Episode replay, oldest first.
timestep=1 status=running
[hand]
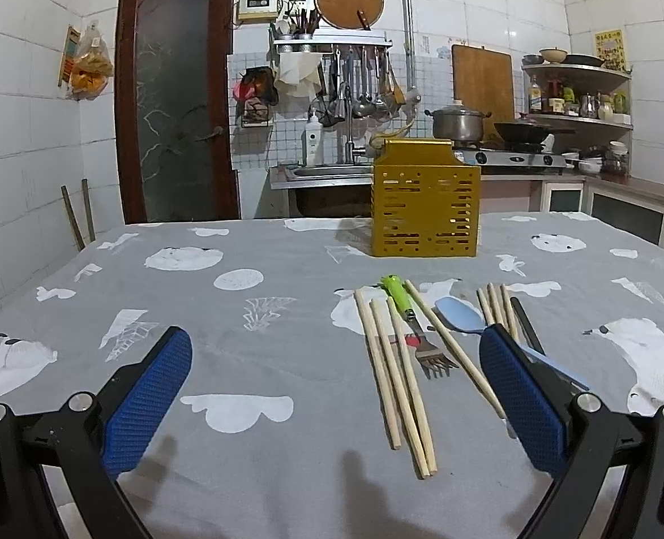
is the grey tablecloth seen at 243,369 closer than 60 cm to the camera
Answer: yes
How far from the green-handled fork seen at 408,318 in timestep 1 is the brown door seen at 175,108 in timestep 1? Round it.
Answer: 168 cm
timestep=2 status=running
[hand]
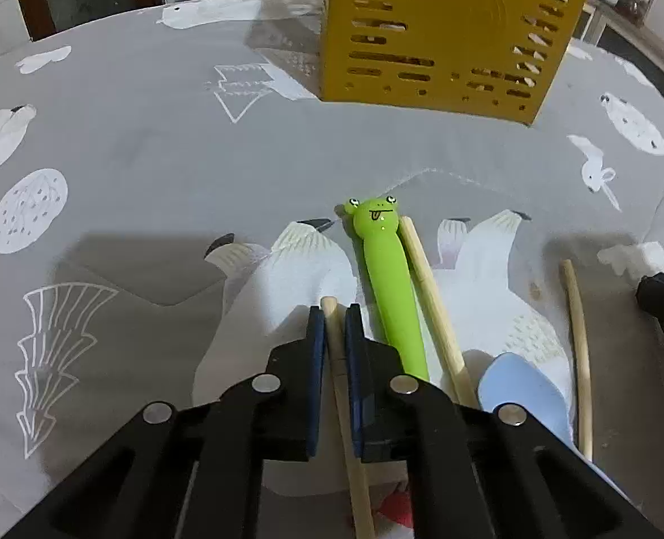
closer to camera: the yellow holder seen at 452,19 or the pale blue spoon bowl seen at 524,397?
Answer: the pale blue spoon bowl
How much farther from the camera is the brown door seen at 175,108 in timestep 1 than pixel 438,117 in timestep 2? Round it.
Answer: 131 cm
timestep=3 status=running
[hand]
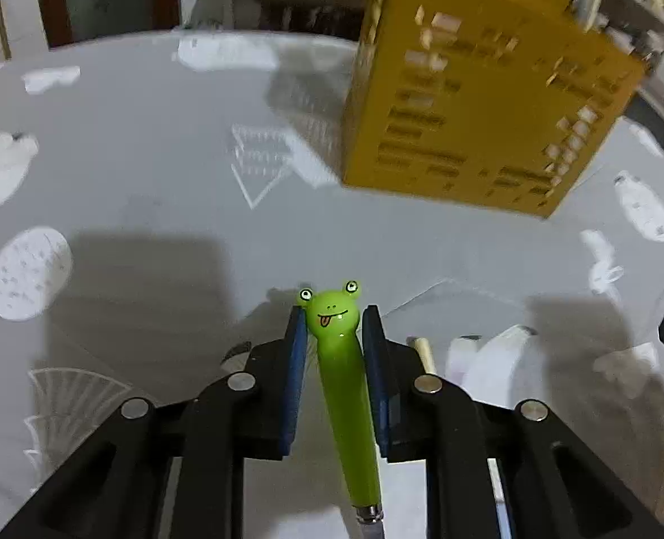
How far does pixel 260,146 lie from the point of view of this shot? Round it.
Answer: 20 cm
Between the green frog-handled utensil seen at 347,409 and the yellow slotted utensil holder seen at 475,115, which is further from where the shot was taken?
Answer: the yellow slotted utensil holder
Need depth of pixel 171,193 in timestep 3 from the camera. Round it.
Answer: 17 cm
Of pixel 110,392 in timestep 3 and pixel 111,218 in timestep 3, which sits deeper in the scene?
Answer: pixel 111,218 in timestep 3
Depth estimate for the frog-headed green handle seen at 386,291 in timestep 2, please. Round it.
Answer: 13 cm
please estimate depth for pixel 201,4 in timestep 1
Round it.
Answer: 131 cm
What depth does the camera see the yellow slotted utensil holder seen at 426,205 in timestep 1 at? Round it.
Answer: 46 cm
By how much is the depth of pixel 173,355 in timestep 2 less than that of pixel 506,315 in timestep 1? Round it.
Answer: 20 cm
